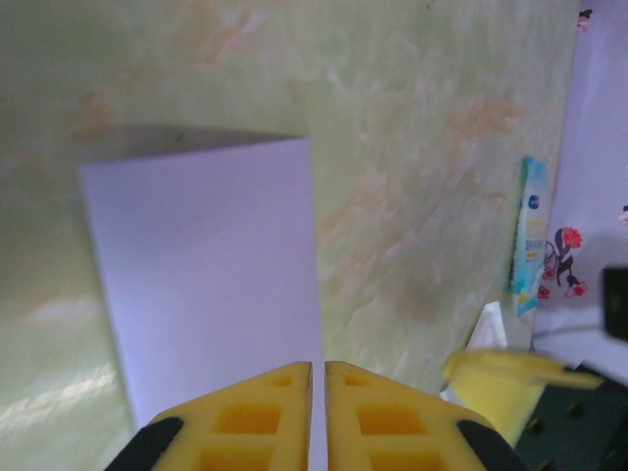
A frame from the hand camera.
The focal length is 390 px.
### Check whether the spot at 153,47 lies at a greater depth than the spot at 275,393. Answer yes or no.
Yes.

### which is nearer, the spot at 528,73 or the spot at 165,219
The spot at 165,219.

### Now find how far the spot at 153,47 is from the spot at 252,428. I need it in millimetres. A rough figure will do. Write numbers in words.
One hundred fourteen millimetres.

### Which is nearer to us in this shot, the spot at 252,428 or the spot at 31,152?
The spot at 252,428.

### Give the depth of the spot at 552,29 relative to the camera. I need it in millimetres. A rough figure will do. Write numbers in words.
Four hundred eight millimetres.

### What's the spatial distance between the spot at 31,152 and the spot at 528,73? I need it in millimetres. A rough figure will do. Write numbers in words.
Four hundred seventeen millimetres.

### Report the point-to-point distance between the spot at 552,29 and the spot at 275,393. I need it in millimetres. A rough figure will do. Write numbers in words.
Four hundred ninety-four millimetres.

